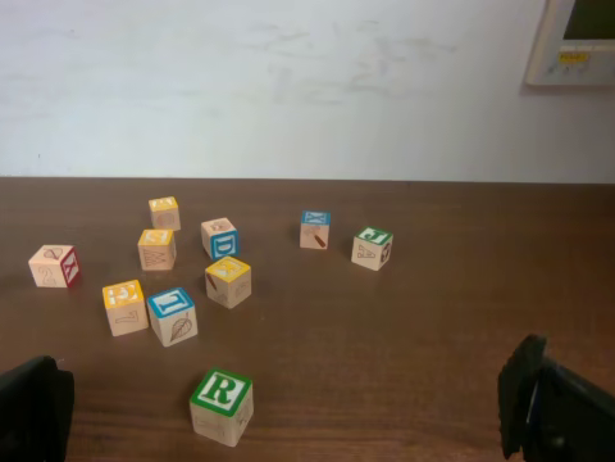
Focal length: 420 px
Find which of the spot at <541, 53> and the spot at <136, 320> lies farther from the camera.
=> The spot at <541, 53>.
Depth check: is the spot at <560, 317> in front of the spot at <288, 413> from the camera's point of view? Return a boolean.
=> False
Distance, the spot at <272, 416> to the spot at <136, 320>?
=> Approx. 138 mm.
The spot at <253, 377> is how far from the spot at <472, 399>?
=> Approx. 155 mm.
Can you estimate how far the spot at <560, 317> is from the spot at <541, 53>?
=> Approx. 359 mm.
